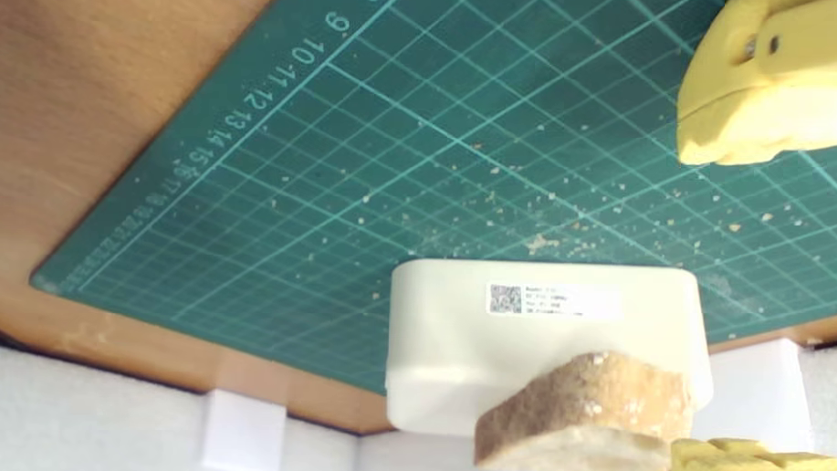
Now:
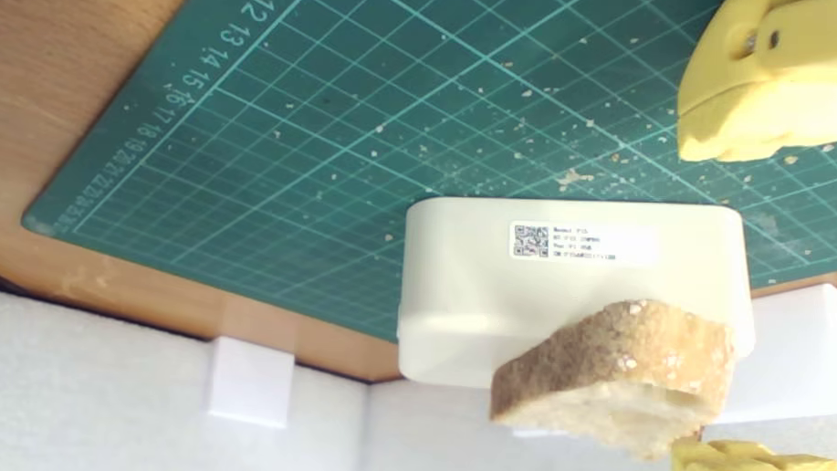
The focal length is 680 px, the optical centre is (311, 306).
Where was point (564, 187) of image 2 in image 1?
[533, 251]
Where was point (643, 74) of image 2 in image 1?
[595, 155]
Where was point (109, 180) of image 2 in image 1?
[116, 243]
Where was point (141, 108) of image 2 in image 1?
[150, 180]
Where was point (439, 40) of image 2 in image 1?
[416, 126]
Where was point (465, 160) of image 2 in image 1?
[443, 226]
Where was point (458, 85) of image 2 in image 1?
[434, 163]
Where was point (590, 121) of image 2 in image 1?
[552, 194]
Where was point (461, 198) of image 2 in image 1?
[441, 260]
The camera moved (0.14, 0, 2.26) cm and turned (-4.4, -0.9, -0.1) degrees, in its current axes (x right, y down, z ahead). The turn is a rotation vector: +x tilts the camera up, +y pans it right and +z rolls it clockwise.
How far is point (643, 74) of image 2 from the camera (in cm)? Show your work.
Same point in image 1: (595, 155)
Lens distortion: small
Without the rotation = (595, 155) rotated by (4.4, 0.9, 0.1) degrees = (614, 98)
Shift in x = 614 − 643 = -29 px
Pixels from centre = 614 − 311 = 303 px
Depth = (focal length × move right − pixels from centre × move ahead) / shift = (680 × 0.14 − 303 × 2.26) / (-29) = (95.2 − 684.78) / (-29) = -589.58 / (-29) = 20.3 cm
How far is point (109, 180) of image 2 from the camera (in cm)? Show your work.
Same point in image 1: (116, 243)
Lens distortion: small
Without the rotation = (116, 243) rotated by (4.4, 0.9, 0.1) degrees = (126, 190)
Shift in x = 126 − 109 = 17 px
Pixels from centre = 126 − 311 = -185 px
Depth = (focal length × move right − pixels from centre × move ahead) / shift = (680 × 0.14 − (-185) × 2.26) / 17 = (95.2 − (-418.1)) / 17 = 513.3 / 17 = 30.2 cm
